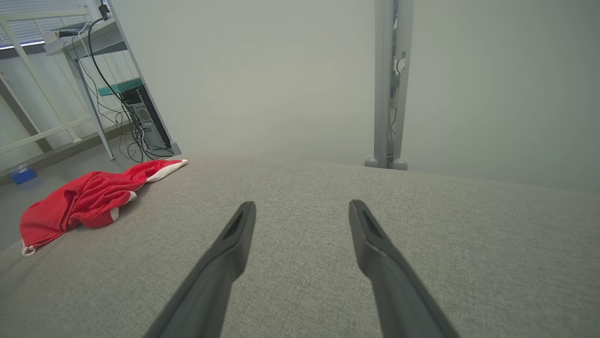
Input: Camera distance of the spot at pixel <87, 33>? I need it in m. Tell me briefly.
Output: Estimated at 0.952m.
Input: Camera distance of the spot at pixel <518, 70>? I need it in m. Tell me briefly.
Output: Estimated at 0.415m.
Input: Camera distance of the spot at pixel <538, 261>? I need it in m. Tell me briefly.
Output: Estimated at 0.189m.
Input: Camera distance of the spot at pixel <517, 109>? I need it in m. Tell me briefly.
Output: Estimated at 0.447m.
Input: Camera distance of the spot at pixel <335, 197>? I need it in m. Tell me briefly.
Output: Estimated at 0.309m.
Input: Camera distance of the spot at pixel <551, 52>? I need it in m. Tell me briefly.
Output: Estimated at 0.378m.
